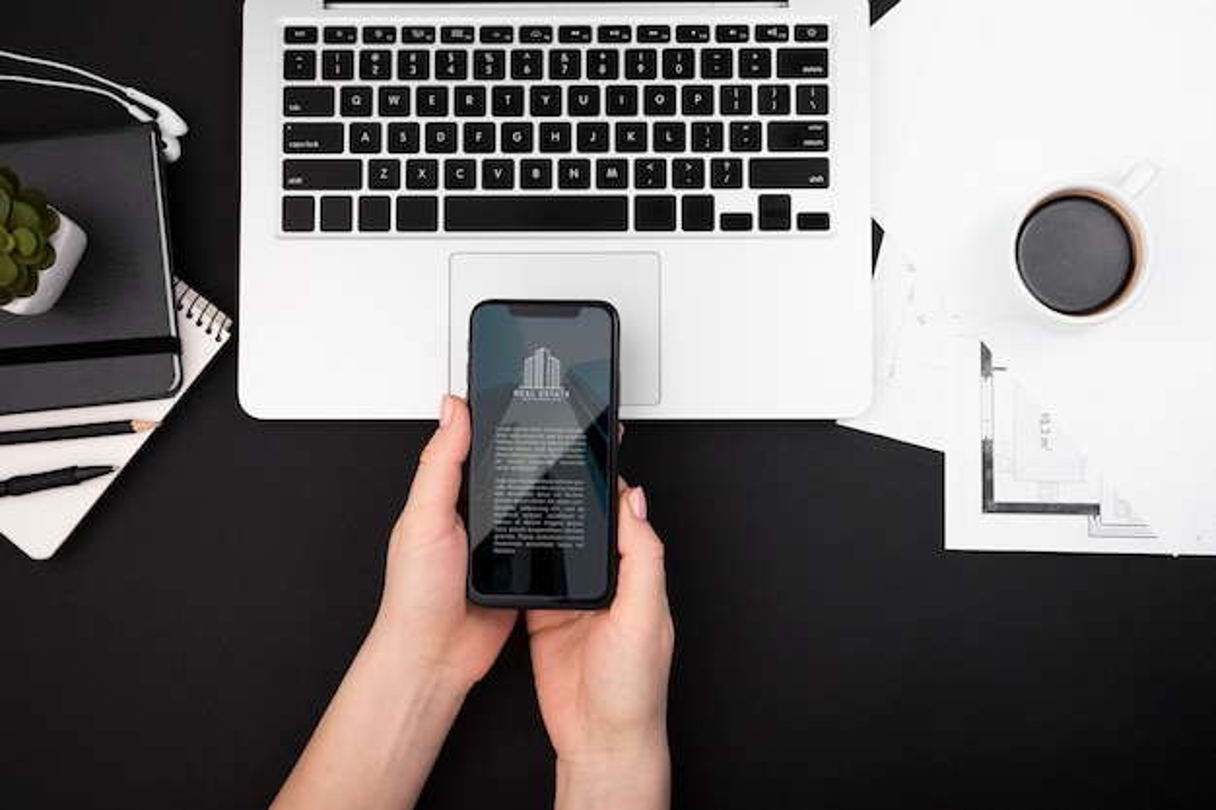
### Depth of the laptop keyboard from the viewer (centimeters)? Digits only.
59.4

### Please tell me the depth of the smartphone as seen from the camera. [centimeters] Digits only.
57.0

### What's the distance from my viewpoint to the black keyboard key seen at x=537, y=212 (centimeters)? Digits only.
59.2

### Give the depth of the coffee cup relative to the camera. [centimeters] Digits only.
59.2

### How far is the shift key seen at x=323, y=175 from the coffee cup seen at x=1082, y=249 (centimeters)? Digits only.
38.3

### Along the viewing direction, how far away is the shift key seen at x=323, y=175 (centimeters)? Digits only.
59.2

